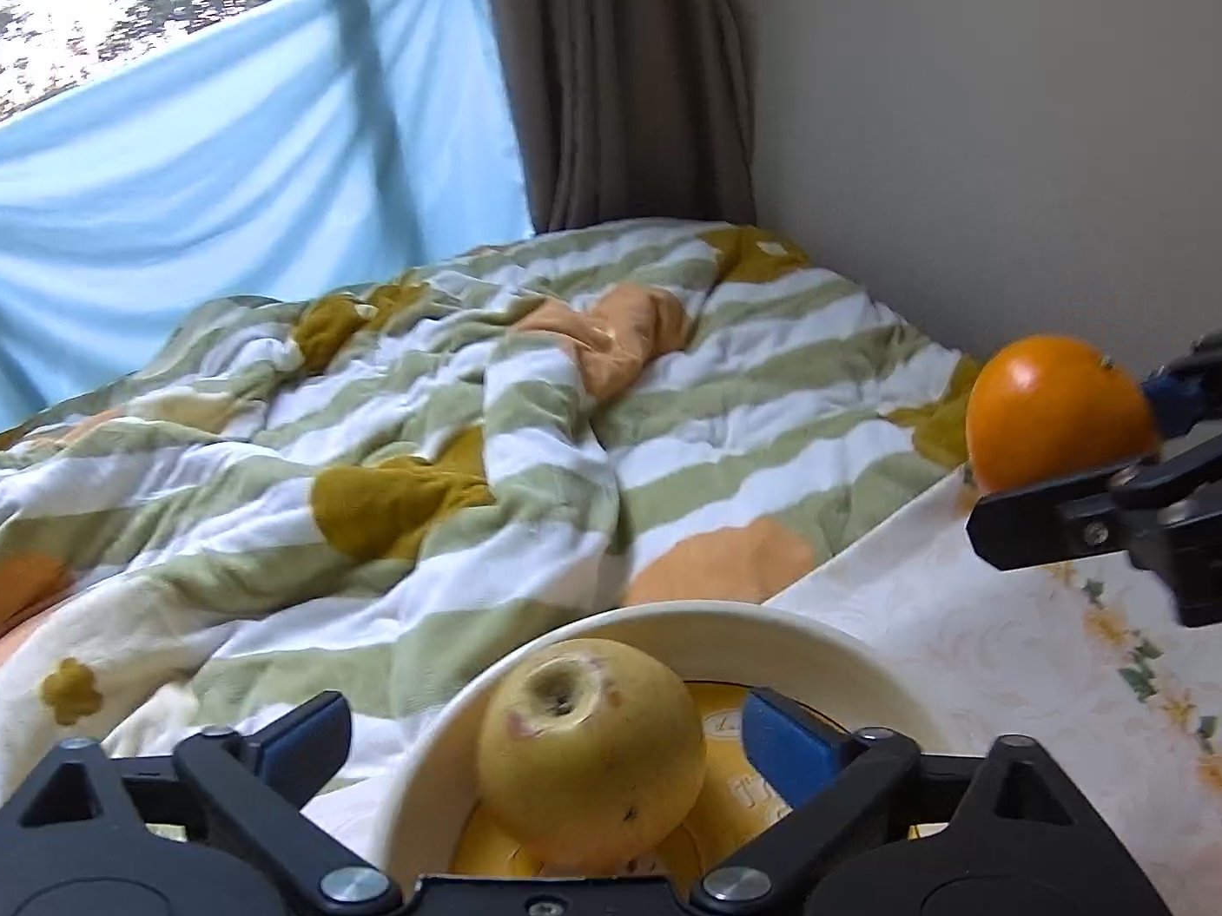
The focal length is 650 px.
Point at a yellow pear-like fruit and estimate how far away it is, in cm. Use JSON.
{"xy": [591, 741], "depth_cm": 16.6}
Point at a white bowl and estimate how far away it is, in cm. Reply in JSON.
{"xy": [745, 643], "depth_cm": 22.0}
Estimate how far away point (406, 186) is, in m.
1.127
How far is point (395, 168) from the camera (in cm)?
109.6
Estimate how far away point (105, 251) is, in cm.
94.1
